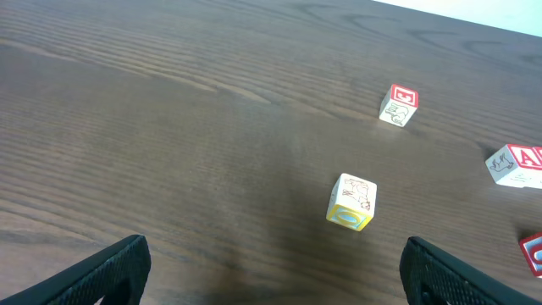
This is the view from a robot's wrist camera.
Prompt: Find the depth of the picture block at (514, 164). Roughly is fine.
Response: 10 in

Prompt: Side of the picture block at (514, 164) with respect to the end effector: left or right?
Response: right

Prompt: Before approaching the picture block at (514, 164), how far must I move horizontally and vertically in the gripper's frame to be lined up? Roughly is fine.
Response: right: 9 in, down: 2 in

